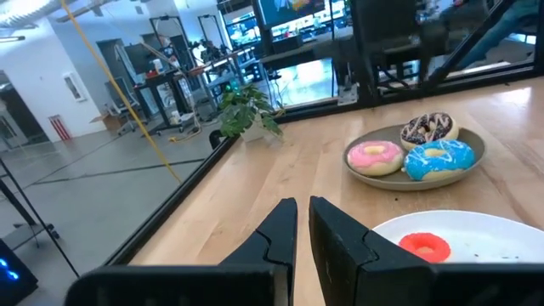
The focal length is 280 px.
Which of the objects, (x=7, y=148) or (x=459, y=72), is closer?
(x=459, y=72)

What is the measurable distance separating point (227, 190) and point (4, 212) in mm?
3531

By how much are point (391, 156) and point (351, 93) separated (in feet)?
1.31

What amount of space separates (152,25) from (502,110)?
4961mm

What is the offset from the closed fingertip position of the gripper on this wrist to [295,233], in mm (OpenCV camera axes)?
(-4, 3, -31)

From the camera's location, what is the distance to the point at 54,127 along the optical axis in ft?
15.97

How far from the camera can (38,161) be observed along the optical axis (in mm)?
4319

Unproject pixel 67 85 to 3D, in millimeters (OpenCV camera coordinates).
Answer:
(-3558, -1212, 4685)

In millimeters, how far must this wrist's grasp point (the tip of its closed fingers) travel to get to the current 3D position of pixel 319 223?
22

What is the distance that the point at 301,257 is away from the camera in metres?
0.32

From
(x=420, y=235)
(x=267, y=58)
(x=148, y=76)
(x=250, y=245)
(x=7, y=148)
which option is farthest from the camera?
(x=7, y=148)

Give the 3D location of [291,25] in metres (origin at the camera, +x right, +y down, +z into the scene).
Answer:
(0.086, -0.637, 1.334)

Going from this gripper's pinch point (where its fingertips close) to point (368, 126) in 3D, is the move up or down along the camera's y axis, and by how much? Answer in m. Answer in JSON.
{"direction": "up", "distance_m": 0.085}

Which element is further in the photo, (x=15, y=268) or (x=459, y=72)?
(x=15, y=268)

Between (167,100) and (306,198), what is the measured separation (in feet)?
13.89

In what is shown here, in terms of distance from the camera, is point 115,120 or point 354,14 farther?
point 115,120

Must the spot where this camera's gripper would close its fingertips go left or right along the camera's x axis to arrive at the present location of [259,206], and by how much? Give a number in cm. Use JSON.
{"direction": "left", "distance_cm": 3.3}

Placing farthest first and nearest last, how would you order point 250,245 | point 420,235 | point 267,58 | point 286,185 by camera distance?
point 267,58, point 286,185, point 420,235, point 250,245

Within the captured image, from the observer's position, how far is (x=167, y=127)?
13.467 ft

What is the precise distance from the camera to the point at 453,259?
25.8 centimetres

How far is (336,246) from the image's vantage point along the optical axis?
73 millimetres

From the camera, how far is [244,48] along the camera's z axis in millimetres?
4166

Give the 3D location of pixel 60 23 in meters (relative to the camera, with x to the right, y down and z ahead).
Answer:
(-3.456, -2.144, 4.405)

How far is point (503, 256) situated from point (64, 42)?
594.7cm

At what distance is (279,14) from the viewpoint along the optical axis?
1.31 metres

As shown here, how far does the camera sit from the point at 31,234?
2167mm

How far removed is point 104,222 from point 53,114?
150.09 inches
